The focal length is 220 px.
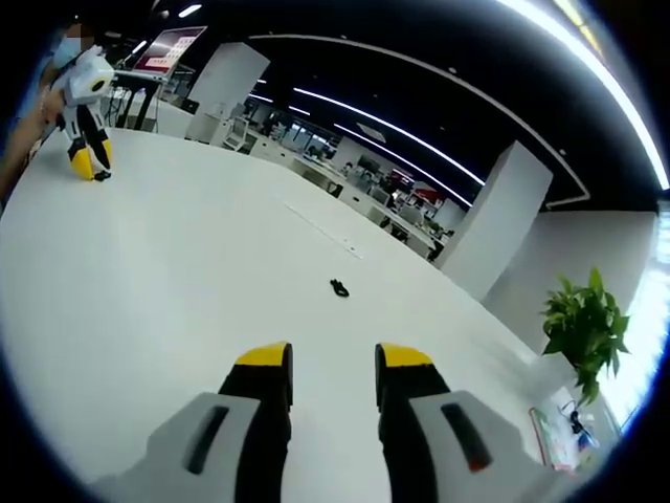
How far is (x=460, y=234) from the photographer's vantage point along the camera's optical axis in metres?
2.51

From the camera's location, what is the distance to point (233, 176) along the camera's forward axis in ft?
1.67

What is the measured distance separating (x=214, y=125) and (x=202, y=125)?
1.151ft

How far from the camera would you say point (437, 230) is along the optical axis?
4.11 m

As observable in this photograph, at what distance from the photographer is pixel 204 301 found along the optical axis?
0.531ft

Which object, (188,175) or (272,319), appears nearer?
(272,319)

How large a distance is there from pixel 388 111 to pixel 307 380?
16.323 feet

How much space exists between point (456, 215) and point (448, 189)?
0.62 m

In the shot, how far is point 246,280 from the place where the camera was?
0.22m

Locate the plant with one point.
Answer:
(583,330)

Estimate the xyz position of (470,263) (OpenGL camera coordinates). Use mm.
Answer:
(1679, -167, -2353)

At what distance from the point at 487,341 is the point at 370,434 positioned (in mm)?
575

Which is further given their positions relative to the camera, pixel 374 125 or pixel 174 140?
pixel 374 125

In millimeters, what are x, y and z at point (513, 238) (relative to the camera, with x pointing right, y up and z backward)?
(2225, 144, -2076)

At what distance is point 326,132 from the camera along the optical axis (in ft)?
15.32

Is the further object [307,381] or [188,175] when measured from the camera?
[188,175]

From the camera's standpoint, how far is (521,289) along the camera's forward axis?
2042 millimetres

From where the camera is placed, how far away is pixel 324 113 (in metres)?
4.48
